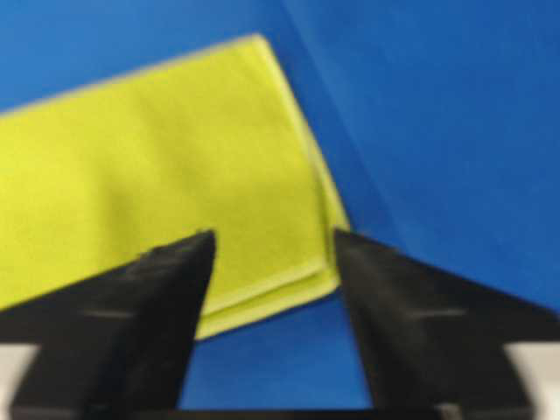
Q1. Work out how far point (157, 31) is from the camera's viewpoint. Report lengths in cm.
A1. The camera is 36.4 cm from point (157, 31).

Q2. Judging from the image, how far is point (220, 37) from point (531, 101)? Report lengths in cm.
A2. Close to 18.9 cm.

Q3. So how far away from us is point (263, 135) in this picture? Report lengths in cm.
A3. 32.1 cm.

Q4. Range to point (220, 37)? Report lengths in cm.
A4. Estimated at 35.9 cm.

Q5. Work out how far point (531, 101) is from the camera's viewpoint. Report lengths in cm.
A5. Somewhere near 31.8 cm.

